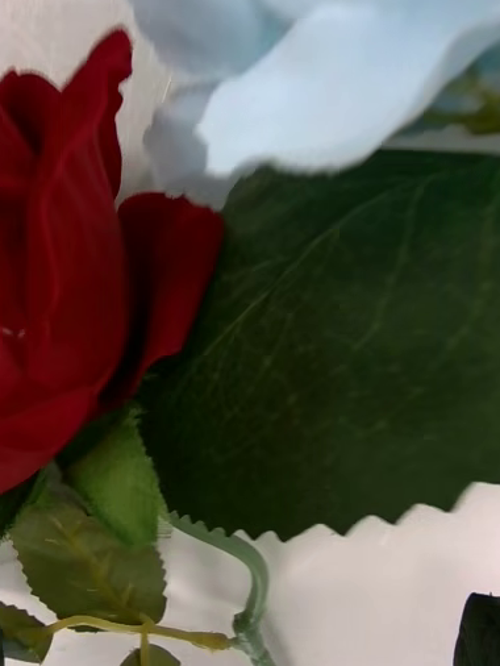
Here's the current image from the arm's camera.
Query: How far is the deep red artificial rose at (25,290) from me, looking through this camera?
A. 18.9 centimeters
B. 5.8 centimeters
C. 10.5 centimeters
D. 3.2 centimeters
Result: B.
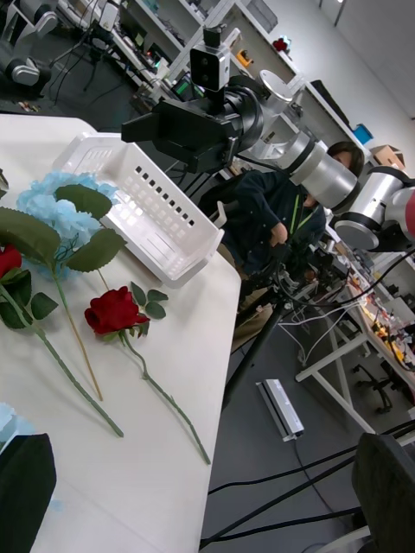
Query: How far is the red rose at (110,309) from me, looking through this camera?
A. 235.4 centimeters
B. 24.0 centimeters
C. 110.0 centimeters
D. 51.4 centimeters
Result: D.
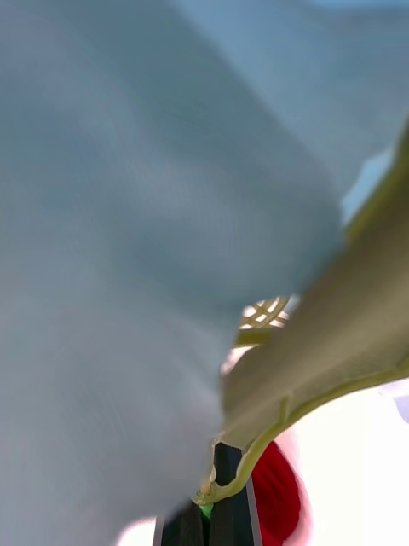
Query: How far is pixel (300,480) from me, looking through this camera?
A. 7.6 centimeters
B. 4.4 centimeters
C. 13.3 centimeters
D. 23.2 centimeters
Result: D.
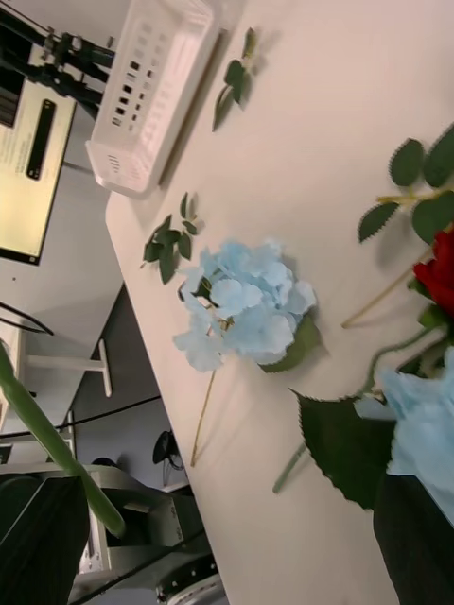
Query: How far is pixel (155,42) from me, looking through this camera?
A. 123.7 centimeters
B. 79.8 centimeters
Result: B.
